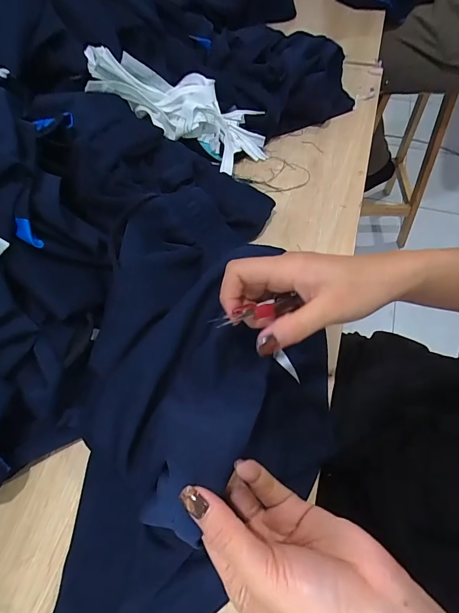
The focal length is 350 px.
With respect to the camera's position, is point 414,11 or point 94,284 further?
point 414,11

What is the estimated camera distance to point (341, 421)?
0.432m

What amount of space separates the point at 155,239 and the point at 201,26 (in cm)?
44.4

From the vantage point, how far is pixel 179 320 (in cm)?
34.0

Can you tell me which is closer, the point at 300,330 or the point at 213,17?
the point at 300,330

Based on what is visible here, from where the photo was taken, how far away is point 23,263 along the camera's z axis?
319mm

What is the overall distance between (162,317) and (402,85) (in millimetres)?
889

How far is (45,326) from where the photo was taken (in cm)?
33.0

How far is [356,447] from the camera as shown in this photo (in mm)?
418

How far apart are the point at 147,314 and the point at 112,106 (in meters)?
0.313

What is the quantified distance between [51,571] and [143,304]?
0.248 metres

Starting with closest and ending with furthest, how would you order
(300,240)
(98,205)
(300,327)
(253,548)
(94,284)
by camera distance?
(253,548) < (300,327) < (94,284) < (98,205) < (300,240)

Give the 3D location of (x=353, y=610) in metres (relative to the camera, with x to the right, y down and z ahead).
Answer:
(0.059, 0.143, 0.166)

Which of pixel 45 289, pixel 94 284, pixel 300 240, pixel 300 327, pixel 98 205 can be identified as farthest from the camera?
pixel 300 240

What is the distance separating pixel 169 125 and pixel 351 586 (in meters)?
0.554

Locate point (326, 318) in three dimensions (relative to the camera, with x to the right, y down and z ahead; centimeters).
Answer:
(6.7, 0.8, 24.2)

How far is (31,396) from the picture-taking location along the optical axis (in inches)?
12.26

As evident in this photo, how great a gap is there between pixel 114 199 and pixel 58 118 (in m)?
0.109

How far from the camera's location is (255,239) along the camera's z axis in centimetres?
48.0

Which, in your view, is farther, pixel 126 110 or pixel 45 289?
pixel 126 110

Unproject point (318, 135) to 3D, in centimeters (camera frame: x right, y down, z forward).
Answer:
(14.6, -27.9, 57.6)

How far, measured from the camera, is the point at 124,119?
47.2 cm
